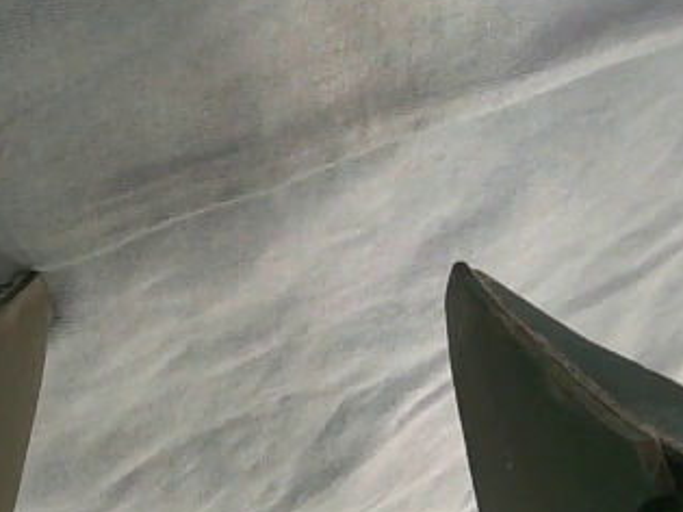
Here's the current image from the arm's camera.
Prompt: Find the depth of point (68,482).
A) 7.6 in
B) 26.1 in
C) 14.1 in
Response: A) 7.6 in

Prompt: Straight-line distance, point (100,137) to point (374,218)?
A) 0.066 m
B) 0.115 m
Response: A) 0.066 m

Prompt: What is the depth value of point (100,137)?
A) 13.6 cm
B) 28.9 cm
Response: A) 13.6 cm

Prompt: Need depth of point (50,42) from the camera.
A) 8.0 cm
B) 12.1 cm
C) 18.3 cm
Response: B) 12.1 cm

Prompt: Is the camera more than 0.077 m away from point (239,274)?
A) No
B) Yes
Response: B) Yes

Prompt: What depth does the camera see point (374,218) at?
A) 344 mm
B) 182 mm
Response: B) 182 mm

